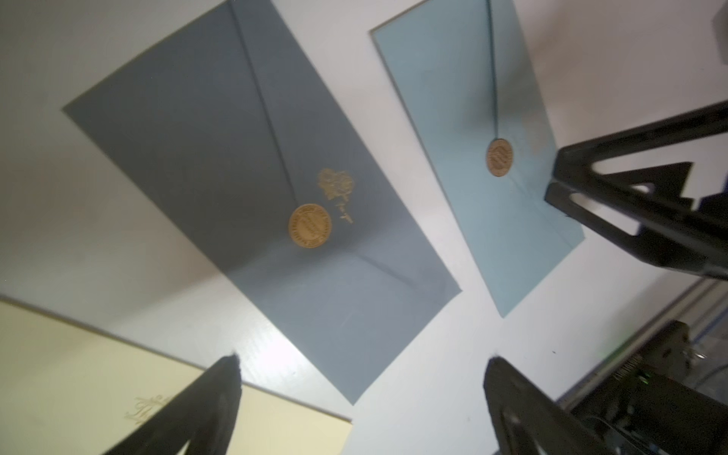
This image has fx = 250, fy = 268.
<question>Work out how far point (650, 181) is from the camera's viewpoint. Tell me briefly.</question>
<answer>The camera is separated from point (650, 181) by 119 millimeters.</answer>
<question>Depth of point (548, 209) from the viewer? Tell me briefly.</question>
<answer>The image puts point (548, 209) at a depth of 213 millimeters.</answer>
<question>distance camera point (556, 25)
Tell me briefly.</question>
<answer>The z-distance from the camera to point (556, 25) is 195 millimeters.</answer>
